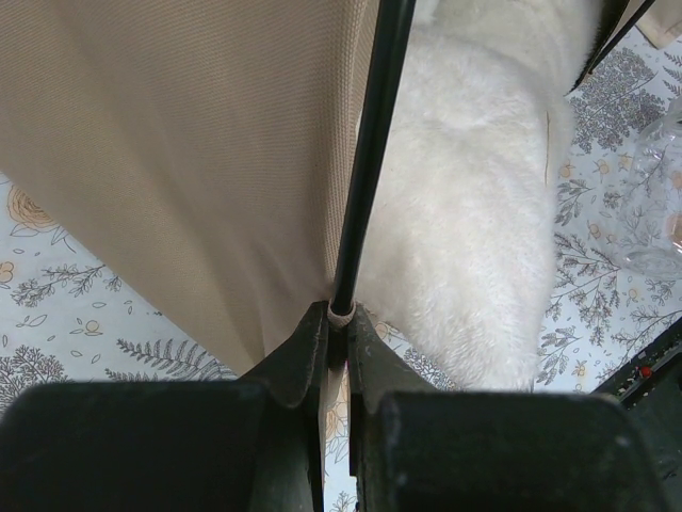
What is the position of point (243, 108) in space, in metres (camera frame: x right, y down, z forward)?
(-0.027, -0.041, 0.113)

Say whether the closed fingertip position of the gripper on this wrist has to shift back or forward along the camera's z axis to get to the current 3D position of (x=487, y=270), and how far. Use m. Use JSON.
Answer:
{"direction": "forward", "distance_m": 0.021}

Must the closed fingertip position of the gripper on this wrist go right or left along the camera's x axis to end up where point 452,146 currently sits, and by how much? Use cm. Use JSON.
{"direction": "right", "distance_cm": 4.8}

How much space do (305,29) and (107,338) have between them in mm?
255

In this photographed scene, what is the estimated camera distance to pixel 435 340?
16.6cm

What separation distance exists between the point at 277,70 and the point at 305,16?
16 mm

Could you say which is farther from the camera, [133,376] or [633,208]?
[633,208]

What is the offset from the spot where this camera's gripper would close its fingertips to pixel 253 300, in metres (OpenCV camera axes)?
(-0.037, -0.002, 0.032)

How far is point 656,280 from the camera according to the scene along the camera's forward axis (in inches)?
15.47

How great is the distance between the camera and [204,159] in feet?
0.450

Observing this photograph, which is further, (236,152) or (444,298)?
(444,298)

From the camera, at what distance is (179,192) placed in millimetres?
163

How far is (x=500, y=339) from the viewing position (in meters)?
0.170

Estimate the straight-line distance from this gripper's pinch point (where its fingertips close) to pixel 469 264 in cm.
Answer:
5.8

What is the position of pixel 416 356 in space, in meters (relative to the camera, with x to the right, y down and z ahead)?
(0.056, 0.074, 0.318)

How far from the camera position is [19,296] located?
0.265 metres

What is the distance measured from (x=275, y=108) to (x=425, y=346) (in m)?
0.108

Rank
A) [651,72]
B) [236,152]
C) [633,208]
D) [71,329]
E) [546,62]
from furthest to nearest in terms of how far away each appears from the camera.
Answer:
1. [651,72]
2. [633,208]
3. [71,329]
4. [546,62]
5. [236,152]

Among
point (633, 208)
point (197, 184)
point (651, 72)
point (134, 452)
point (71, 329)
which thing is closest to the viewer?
point (134, 452)

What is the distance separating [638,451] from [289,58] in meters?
0.096

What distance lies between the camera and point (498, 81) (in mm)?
190

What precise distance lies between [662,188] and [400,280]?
0.402 meters

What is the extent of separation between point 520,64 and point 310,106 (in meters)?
0.162

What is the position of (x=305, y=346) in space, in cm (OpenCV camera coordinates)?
(-0.9, 2.1, 10.2)

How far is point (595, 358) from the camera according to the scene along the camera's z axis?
0.359 meters

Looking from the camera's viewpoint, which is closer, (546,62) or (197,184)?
(197,184)

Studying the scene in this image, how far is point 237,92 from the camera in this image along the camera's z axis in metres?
0.111
